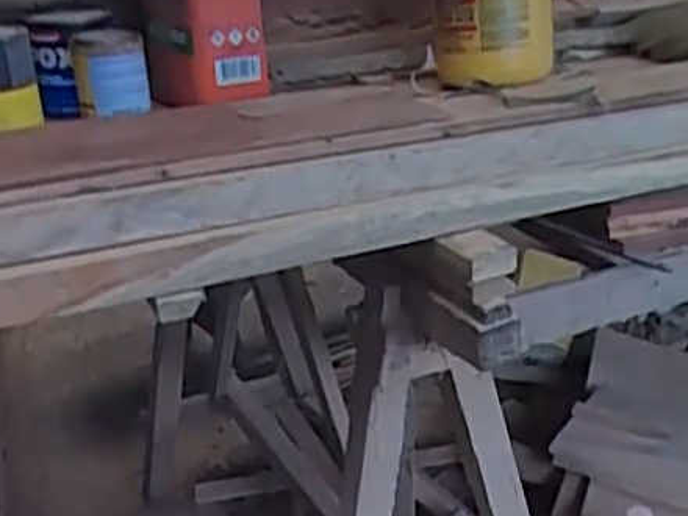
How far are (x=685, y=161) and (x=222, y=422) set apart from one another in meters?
1.30

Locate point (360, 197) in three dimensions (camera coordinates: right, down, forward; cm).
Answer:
(1.8, -6.5, 104.1)

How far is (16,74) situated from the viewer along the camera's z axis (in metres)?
1.14

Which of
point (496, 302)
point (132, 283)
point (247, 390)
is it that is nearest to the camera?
point (132, 283)

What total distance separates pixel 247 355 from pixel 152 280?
1.77 meters

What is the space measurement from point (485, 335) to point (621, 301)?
1.166ft

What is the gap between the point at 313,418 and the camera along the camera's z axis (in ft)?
7.02

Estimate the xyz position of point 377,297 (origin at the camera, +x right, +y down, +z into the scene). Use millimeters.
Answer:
(41, 48, 1153)

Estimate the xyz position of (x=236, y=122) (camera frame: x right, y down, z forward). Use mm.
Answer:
(-121, -155, 1113)

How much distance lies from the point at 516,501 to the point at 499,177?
1.634 ft

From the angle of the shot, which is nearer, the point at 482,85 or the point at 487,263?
the point at 487,263

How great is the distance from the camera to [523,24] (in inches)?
47.99

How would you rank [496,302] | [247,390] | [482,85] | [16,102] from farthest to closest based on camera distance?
[247,390], [482,85], [16,102], [496,302]

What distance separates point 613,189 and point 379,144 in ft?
1.04

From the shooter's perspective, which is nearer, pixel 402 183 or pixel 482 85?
pixel 402 183

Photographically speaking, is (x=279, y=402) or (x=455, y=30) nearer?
(x=455, y=30)

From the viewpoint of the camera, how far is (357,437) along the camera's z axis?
1328mm

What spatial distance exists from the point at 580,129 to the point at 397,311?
1.017 ft

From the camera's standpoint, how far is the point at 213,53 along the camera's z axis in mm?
1209

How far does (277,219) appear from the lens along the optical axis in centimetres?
96.3

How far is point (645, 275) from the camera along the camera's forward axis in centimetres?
130.1

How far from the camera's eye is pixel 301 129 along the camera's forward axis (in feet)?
3.24

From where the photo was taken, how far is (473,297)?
1008 millimetres
